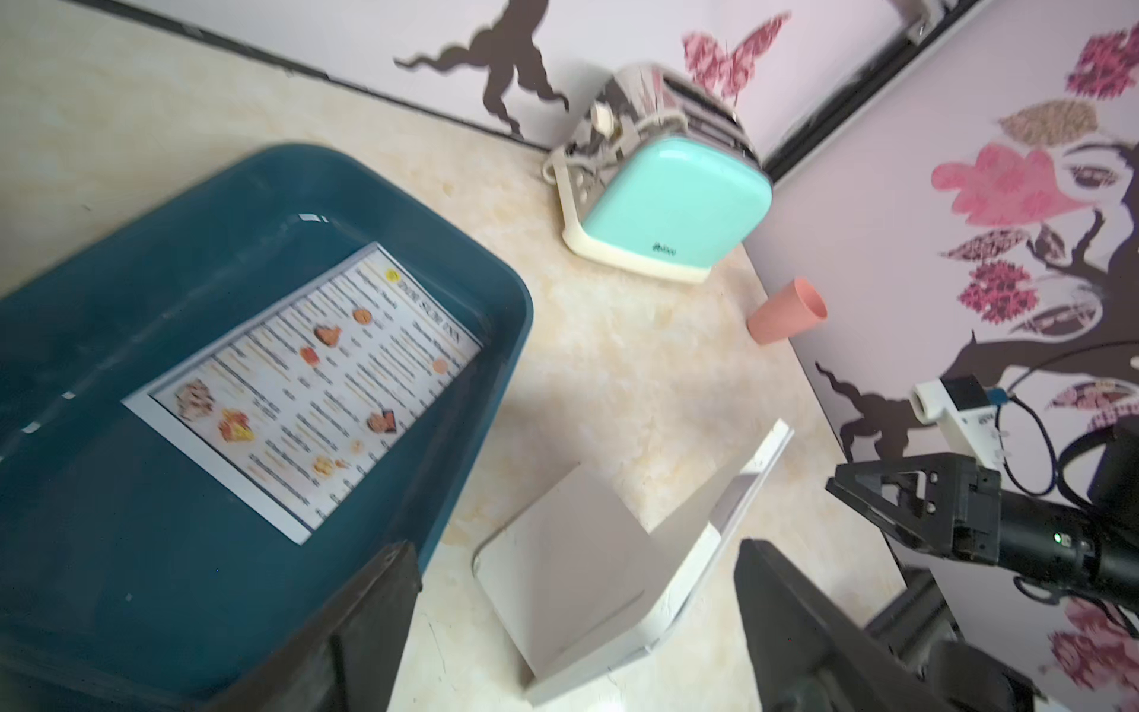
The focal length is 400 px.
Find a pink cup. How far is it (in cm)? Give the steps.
Position in the image: (792, 310)
Edge pixels: (775, 294), (795, 335)
Size in pixels = √((795 − 775)² + (335 − 294)²) = 46 px
Actual size ≈ 7.0 cm
Depth = focal length × actual size / size in pixels = 400 × 7.0 / 46 = 60.9 cm
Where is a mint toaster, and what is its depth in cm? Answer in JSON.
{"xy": [662, 184], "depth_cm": 46.8}
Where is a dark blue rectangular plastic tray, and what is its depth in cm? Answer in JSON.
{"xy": [156, 587], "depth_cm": 22.3}
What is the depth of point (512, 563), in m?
0.33
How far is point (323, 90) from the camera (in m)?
0.45
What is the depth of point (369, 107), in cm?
47.8
